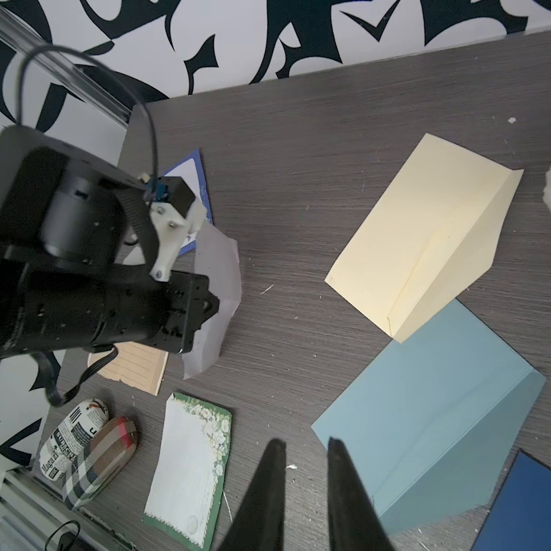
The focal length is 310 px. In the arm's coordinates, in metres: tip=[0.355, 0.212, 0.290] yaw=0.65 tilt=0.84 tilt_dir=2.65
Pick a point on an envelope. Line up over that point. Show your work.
Envelope: pixel (421, 247)
Where the gripper would land: (421, 397)
Gap right in the image ≈ 0.014 m
Gap up in the image ≈ 0.156 m
Image right, in the arm's axes = (cos(yaw), sin(yaw)) = (cos(0.65), sin(0.65)) = (0.796, 0.605)
Image up, in the arm's axes = (-sin(yaw), cos(yaw)) = (-0.605, 0.796)
Move = gap right × image right + gap up × image up = 0.014 × (0.796, 0.605) + 0.156 × (-0.605, 0.796) = (-0.083, 0.133) m
New position = tip + move = (0.355, 0.212) + (-0.083, 0.133) = (0.272, 0.345) m
Length of the move = √((-0.083)² + 0.133²) = 0.157 m
Lined up to begin with (within 0.02 m)? 0.157 ≥ 0.02, so no
